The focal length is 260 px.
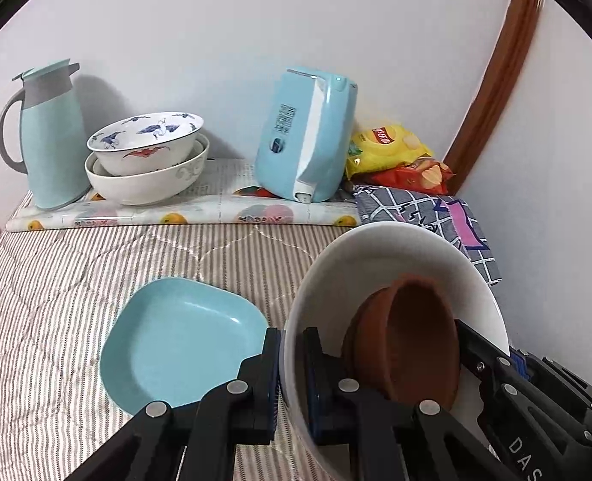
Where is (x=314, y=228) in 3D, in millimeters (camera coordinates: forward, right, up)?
(392, 28, 19)

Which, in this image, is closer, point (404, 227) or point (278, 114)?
point (404, 227)

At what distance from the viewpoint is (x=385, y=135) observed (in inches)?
18.04

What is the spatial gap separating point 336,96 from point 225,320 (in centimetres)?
27.3

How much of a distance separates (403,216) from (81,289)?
0.455 meters

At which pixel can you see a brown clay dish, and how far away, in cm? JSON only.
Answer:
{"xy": [411, 339], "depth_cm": 11.8}

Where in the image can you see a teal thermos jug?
(51, 133)

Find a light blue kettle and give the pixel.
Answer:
(308, 138)

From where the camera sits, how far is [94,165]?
11.51 inches

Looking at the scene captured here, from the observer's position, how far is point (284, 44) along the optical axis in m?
0.359

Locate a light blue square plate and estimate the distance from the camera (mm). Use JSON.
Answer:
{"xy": [179, 343], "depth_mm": 218}

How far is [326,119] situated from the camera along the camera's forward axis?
280mm

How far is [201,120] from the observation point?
13.91 inches

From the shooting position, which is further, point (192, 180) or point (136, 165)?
point (192, 180)

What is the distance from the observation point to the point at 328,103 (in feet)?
0.903

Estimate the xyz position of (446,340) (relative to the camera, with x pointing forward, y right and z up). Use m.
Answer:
(0.114, 0.079, -0.050)

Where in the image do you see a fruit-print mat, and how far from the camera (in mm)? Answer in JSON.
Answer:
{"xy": [192, 210], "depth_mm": 329}

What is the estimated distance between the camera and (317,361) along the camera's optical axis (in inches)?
3.21

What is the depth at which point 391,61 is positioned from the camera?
1.331ft

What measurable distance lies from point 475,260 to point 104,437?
1.880ft

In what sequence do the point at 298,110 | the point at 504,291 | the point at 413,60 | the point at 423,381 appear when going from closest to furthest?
the point at 423,381 < the point at 298,110 < the point at 413,60 < the point at 504,291

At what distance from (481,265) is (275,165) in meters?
0.389

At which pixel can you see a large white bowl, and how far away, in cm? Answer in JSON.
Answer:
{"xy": [385, 266], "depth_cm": 13.1}
